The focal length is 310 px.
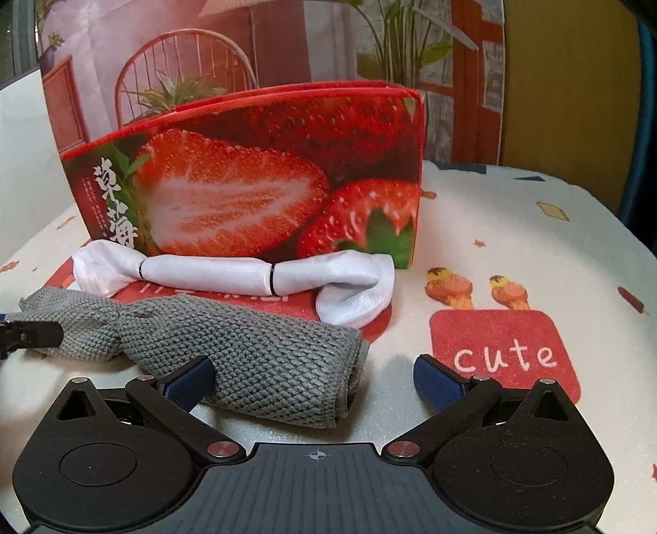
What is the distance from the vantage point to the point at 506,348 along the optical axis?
0.155 meters

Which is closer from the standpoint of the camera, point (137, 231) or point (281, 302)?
point (281, 302)

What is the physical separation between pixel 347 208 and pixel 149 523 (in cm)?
19.3

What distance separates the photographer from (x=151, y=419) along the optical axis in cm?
6.6

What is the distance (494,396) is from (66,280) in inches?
15.31

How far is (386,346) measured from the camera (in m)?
0.171

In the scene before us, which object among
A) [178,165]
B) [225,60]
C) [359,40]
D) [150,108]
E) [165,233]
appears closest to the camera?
[178,165]

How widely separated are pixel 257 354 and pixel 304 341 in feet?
0.071

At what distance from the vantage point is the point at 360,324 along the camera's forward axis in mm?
174

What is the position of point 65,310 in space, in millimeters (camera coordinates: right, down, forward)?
(-176, 17, 161)

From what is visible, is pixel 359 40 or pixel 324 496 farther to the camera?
pixel 359 40

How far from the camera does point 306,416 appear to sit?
112 millimetres

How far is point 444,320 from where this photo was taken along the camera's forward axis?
18.1 centimetres

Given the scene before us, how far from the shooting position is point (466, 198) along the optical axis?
31.8 cm

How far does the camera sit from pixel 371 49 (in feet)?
1.457

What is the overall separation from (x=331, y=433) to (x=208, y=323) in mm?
81

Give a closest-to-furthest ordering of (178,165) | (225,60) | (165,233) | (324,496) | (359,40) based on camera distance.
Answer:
(324,496) < (178,165) < (165,233) < (359,40) < (225,60)

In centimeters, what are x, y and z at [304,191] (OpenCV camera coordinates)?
(-0.7, -6.2, 19.3)

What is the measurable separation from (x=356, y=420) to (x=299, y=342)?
0.167 feet

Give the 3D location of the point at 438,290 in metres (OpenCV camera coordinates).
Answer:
(0.086, 0.003, 0.202)

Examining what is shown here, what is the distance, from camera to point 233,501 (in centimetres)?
4.2

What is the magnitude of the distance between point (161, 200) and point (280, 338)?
159 mm

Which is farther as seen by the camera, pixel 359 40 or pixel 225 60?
pixel 225 60
